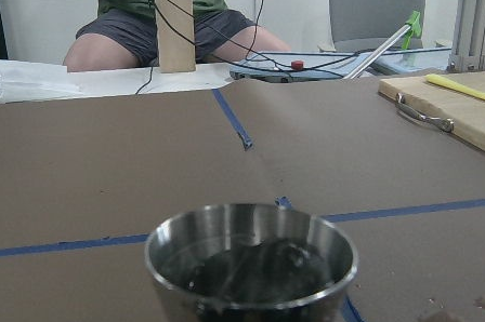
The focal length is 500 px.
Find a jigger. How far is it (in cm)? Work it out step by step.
Position in the image: (246, 308)
Opposite edges: (161, 303), (339, 303)
Span in the image = 339 - 161 = 178 px
Physical span ≈ 6.0 cm
Distance from the camera = focal length × physical span / span in the image = 500 × 6.0 / 178 = 16.9 cm
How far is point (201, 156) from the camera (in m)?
0.498
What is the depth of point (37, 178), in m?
0.463
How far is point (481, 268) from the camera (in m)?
0.307
